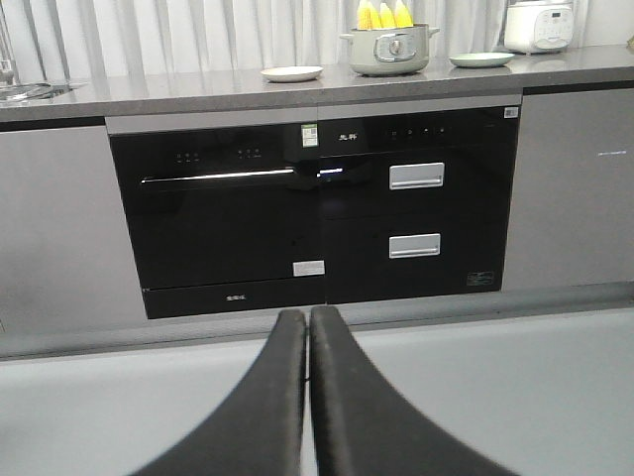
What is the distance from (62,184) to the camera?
1.413 metres

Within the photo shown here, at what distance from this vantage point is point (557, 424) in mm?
1253

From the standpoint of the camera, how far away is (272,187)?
1465mm

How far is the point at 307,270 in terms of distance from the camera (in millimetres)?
1589

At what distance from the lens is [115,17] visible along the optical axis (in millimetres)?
1865

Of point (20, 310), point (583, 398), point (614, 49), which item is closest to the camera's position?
point (583, 398)

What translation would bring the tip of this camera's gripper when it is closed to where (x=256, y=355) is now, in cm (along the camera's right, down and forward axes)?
(-15.6, 41.0, 145.8)

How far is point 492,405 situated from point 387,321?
1.472ft

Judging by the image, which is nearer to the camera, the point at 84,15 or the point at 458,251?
the point at 458,251

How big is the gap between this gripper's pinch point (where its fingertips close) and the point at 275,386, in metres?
0.039

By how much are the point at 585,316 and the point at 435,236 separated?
0.608 metres

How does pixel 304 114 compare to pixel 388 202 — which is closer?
pixel 304 114

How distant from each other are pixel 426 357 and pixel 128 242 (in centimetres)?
98.1

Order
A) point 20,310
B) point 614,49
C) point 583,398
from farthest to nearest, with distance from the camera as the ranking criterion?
point 614,49 → point 20,310 → point 583,398

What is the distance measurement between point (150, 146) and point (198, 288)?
18.79 inches

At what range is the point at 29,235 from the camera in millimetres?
1469

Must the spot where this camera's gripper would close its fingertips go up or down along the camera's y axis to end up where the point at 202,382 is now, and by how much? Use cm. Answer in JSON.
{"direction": "down", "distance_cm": 46.3}

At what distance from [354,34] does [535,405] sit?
1.161m

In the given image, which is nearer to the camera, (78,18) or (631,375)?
(631,375)

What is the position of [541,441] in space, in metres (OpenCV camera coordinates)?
(0.577, 0.545, 1.208)

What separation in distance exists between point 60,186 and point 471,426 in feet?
4.231

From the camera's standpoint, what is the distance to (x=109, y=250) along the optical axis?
4.942ft

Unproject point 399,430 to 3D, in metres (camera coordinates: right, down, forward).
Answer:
(0.013, 0.030, 0.069)

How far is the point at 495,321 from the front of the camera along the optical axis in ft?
5.496

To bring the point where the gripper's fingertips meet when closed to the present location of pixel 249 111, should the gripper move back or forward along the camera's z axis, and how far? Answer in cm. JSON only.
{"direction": "forward", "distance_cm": 125.5}

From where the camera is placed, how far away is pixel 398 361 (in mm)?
1520

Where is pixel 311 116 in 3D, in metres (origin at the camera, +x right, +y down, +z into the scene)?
(0.020, -0.288, 1.394)
